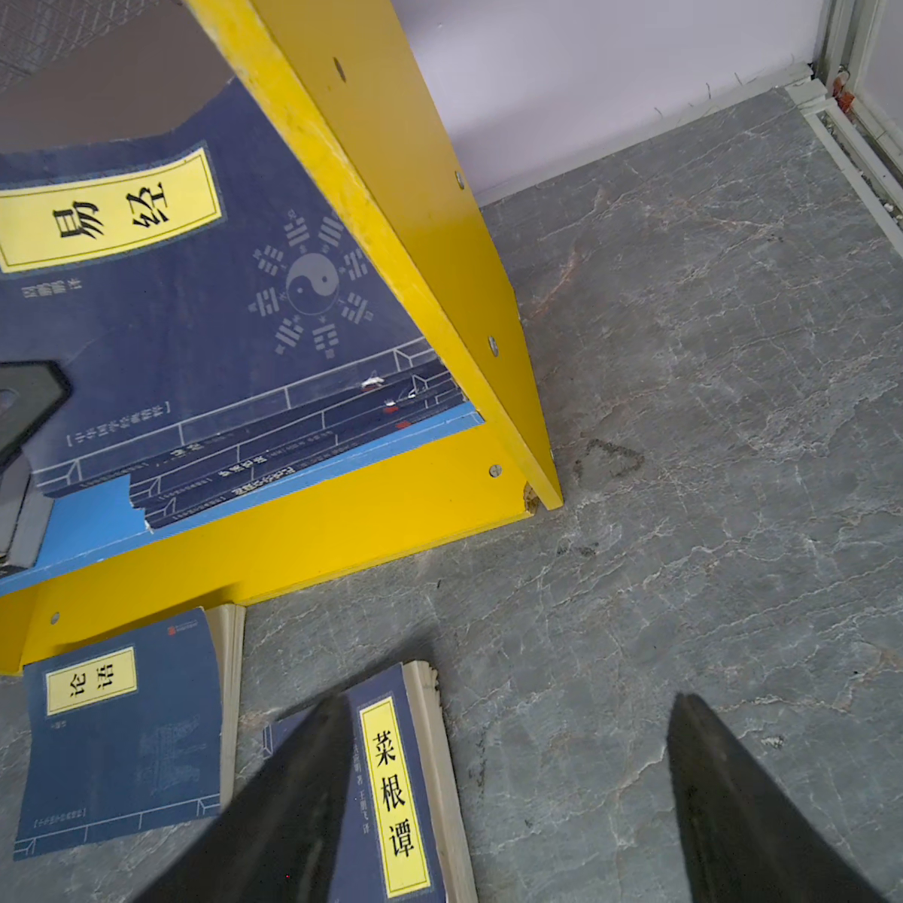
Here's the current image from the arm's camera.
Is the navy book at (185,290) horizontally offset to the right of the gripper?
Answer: no
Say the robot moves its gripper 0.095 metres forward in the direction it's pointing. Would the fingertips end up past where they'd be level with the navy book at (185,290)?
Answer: no
